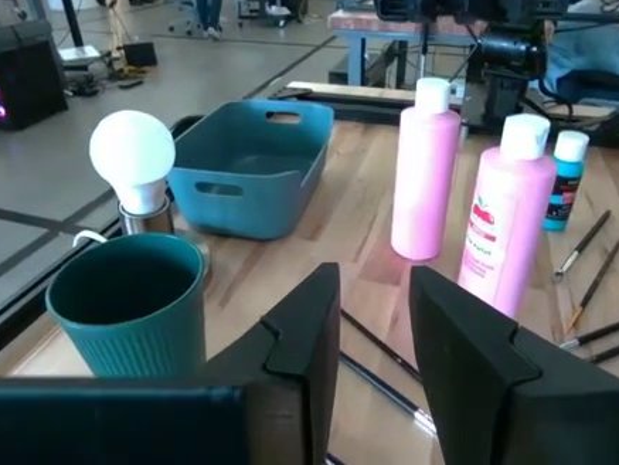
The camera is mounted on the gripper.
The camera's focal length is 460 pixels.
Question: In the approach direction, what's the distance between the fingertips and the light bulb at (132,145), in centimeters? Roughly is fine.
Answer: 22 cm.

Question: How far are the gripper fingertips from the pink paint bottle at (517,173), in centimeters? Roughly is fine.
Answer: About 21 cm.

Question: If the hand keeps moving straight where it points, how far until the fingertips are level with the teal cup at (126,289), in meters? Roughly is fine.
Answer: 0.16 m in the pointing direction.

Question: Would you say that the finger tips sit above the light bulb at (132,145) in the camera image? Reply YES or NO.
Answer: NO.

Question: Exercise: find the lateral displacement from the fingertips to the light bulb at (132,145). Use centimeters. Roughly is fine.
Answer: 15 cm to the left, roughly.

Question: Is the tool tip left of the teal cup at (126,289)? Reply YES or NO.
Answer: NO.

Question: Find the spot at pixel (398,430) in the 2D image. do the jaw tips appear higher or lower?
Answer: The jaw tips are higher in the 2D image.

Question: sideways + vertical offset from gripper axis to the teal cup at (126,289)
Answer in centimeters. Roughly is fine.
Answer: Move 14 cm to the left and 9 cm down.

